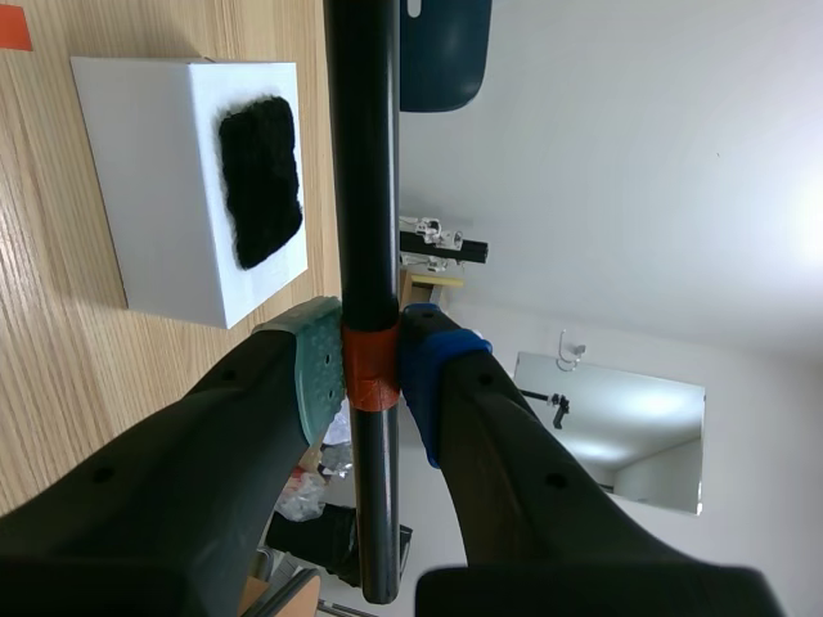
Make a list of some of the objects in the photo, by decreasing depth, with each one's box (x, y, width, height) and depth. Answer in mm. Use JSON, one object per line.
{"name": "rectangular mirror", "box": [514, 352, 191, 162], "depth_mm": 2543}
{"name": "clear plastic bag", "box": [275, 470, 52, 52], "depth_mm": 2245}
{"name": "dark blue plastic chair", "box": [400, 0, 91, 113], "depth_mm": 952}
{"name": "white box", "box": [72, 58, 235, 270], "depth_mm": 270}

